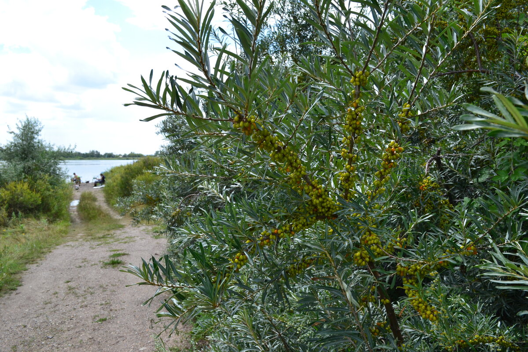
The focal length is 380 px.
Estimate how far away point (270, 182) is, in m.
0.824
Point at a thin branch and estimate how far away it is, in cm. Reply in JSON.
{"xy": [461, 71], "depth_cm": 98.1}
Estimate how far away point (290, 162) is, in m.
0.793
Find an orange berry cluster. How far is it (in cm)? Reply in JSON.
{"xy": [412, 282], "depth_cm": 84.0}
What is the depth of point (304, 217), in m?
0.817
